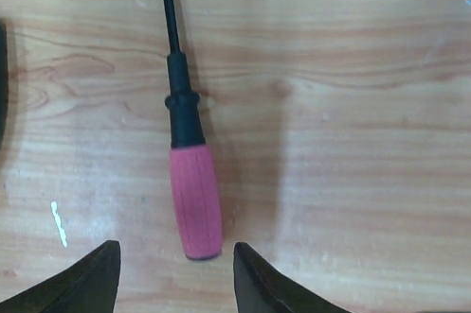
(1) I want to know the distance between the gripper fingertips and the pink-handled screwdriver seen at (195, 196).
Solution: 3.2 cm
